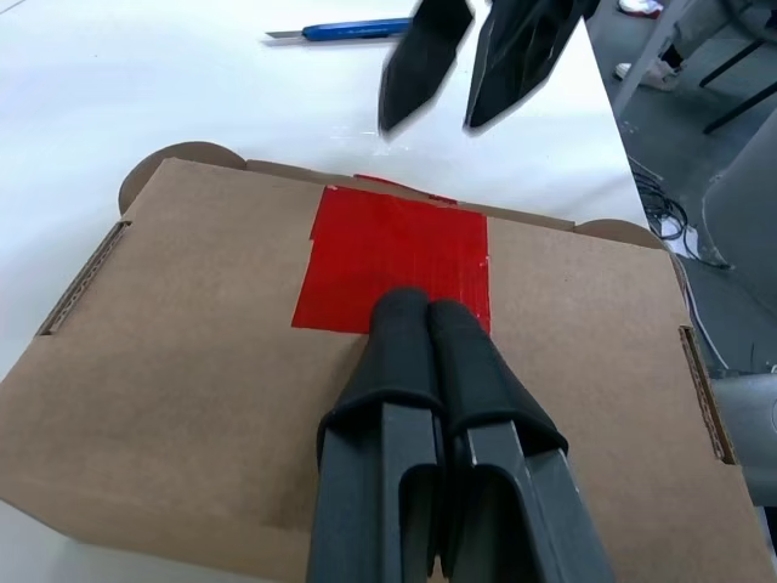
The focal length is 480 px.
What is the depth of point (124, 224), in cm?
12.2
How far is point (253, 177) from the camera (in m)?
0.14
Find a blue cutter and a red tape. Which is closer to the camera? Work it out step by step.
Blue cutter: at (352, 28), depth: about 32.5 cm
Red tape: at (400, 255), depth: about 12.3 cm
Depths: 12.3 < 32.5
Answer: red tape
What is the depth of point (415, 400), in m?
0.06
